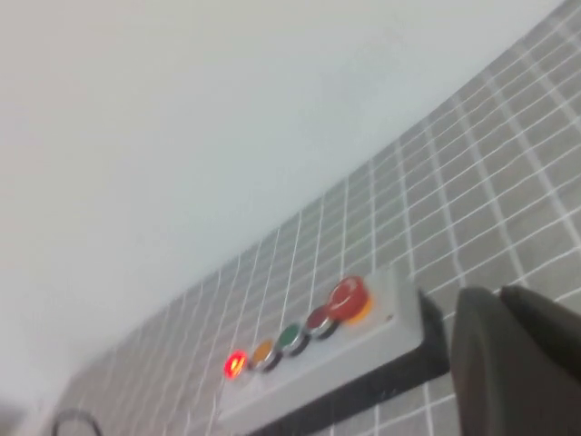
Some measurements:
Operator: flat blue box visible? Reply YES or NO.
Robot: NO
Operator: Camera-to-spot at [406, 104] range in cm? Answer in a sentence.
Robot: The depth at the spot at [406, 104] is 71.7 centimetres.
Operator: What is the distance between the camera and the box seen at [363, 349] in cm? Answer in a sentence. Don't guess: give 'null' if it isn't shown.
Robot: The range from the camera to the box seen at [363, 349] is 41.2 centimetres.
Operator: What's the distance from my viewpoint to the white wall seen at [228, 109] in cm? Answer in a sentence. Don't guess: give 'null' if it isn't shown.
Robot: The camera sees the white wall seen at [228, 109] at a depth of 73.5 centimetres.
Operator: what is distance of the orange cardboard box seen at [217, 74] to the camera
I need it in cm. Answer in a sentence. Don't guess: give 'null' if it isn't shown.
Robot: null
